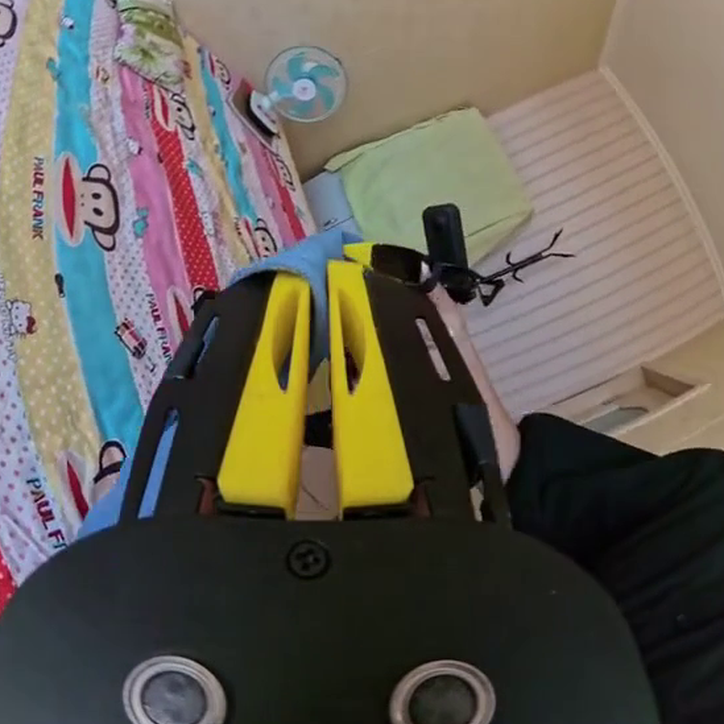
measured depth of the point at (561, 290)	9 feet
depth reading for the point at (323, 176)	9 feet
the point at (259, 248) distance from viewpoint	4 feet
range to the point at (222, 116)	4 feet
